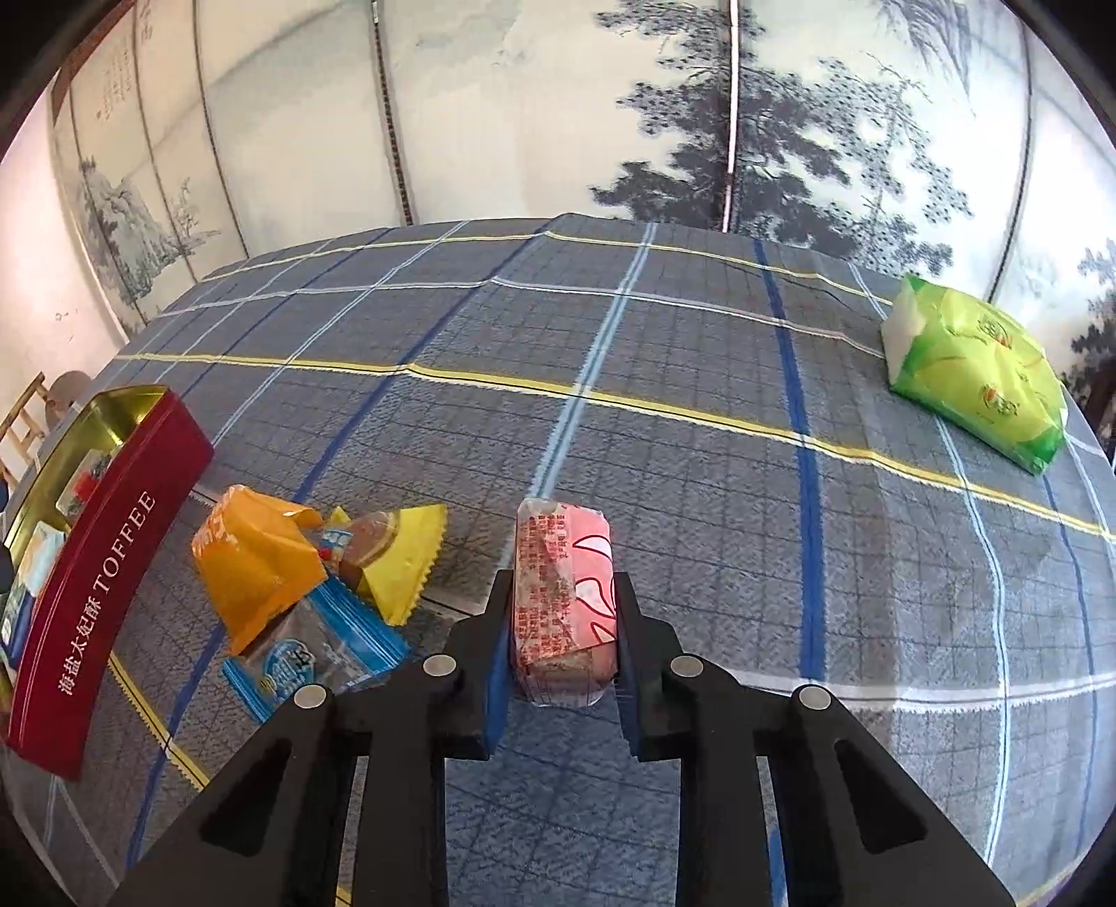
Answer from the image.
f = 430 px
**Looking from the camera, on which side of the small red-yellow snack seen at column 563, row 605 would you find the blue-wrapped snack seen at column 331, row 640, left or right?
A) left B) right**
A

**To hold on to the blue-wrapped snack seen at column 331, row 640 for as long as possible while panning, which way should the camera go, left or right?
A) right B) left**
B

